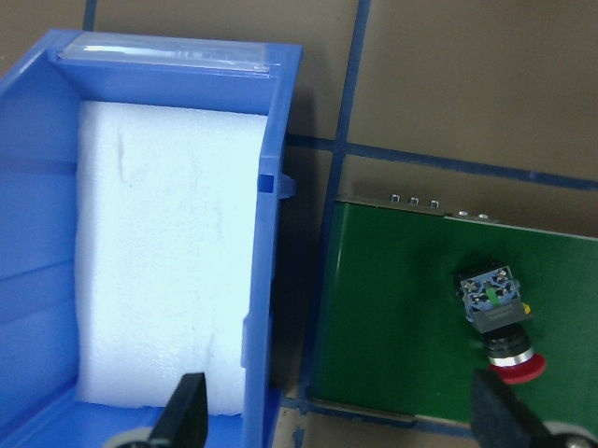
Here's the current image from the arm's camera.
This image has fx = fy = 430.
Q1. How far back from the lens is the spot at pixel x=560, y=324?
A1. 31.1 cm.

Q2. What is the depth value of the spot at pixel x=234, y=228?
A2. 36.0 cm.

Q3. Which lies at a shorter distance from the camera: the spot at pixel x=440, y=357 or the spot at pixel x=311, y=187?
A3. The spot at pixel x=440, y=357.

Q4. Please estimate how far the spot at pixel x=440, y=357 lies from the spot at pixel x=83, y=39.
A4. 36.2 cm.

